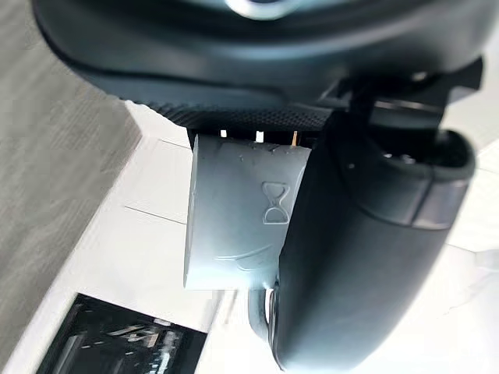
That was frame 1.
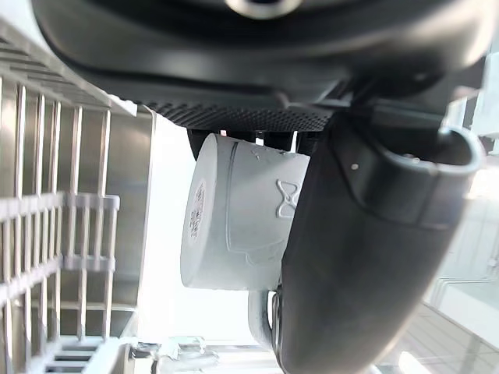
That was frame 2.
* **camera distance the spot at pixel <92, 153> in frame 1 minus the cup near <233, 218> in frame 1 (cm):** 92
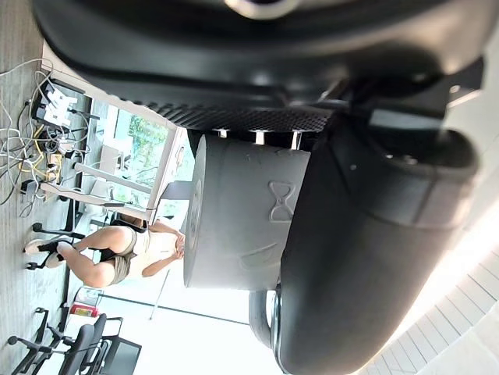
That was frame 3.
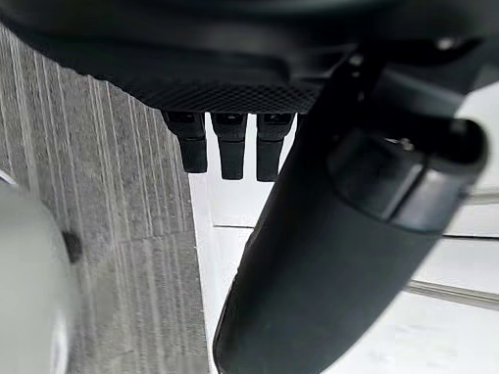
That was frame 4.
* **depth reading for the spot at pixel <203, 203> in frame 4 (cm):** 58
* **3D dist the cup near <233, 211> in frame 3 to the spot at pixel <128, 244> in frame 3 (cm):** 193
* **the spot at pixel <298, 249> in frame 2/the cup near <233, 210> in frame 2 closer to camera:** spot at pixel <298, 249> in frame 2
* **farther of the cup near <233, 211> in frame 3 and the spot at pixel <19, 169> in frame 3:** spot at pixel <19, 169> in frame 3
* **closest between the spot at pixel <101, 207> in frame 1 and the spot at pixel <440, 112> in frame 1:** spot at pixel <440, 112> in frame 1
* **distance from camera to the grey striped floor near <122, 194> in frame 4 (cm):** 57
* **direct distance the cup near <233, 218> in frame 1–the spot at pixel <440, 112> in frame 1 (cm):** 7
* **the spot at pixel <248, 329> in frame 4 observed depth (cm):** 6
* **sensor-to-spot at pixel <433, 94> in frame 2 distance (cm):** 4
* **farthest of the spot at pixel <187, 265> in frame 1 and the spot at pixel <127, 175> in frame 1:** spot at pixel <127, 175> in frame 1
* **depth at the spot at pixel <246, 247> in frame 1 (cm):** 9
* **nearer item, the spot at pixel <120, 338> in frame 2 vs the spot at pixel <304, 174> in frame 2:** spot at pixel <304, 174> in frame 2
